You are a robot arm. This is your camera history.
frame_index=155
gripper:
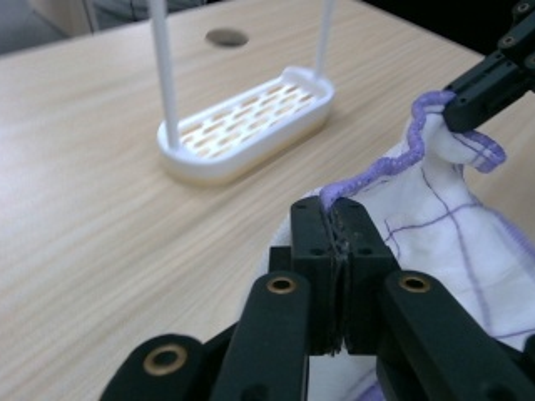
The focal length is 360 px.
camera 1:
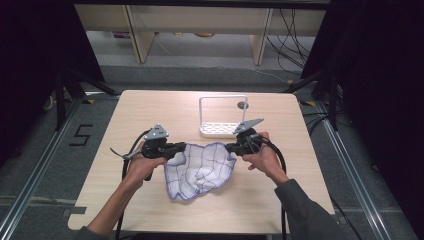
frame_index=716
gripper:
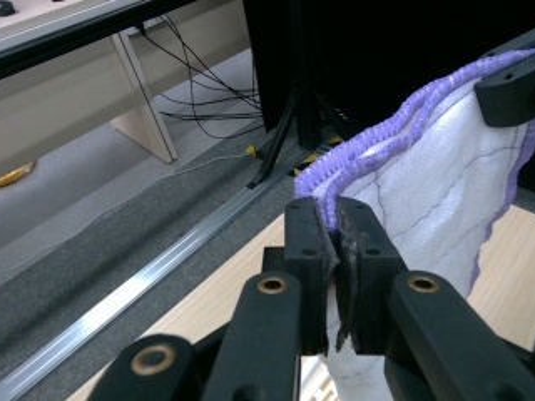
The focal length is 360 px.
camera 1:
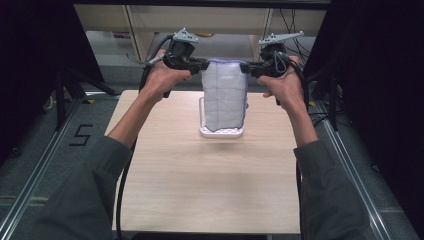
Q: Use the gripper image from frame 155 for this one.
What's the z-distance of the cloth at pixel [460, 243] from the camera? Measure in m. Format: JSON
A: {"value_m": 0.204}
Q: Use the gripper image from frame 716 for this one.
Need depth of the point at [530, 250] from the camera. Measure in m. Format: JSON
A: {"value_m": 0.440}
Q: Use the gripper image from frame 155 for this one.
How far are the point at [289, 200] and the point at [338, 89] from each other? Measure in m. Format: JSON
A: {"value_m": 0.168}
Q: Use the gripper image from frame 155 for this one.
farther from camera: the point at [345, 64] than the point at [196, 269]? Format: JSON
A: {"value": true}
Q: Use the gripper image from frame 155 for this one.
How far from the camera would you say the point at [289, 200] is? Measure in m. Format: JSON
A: {"value_m": 0.265}
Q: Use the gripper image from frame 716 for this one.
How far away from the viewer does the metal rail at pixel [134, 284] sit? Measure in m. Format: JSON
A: {"value_m": 1.262}
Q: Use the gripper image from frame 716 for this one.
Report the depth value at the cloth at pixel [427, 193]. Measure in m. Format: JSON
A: {"value_m": 0.135}
